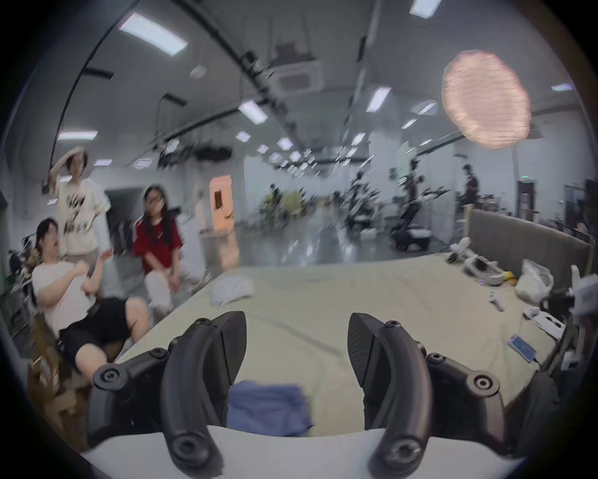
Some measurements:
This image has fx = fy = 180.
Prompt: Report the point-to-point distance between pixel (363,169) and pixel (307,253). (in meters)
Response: 5.39 m

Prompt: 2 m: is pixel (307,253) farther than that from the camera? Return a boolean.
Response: true

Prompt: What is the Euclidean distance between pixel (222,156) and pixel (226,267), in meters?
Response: 5.64 m

